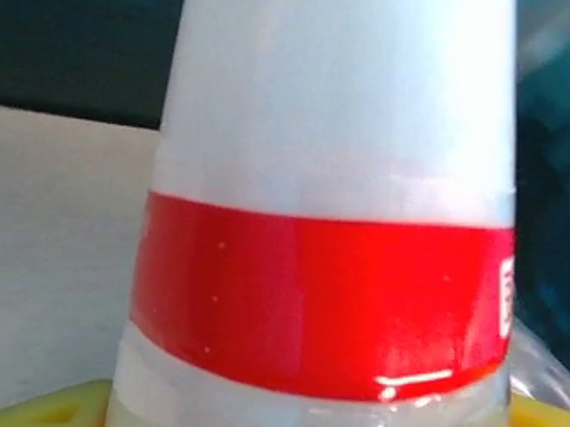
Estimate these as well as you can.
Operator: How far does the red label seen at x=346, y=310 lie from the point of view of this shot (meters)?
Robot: The z-distance from the camera to the red label seen at x=346, y=310 is 0.060 meters.
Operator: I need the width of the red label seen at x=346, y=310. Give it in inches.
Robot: The red label seen at x=346, y=310 measures 0.6 inches across.
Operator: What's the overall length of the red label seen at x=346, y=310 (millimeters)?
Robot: Taking its longest dimension, the red label seen at x=346, y=310 measures about 39 millimeters.
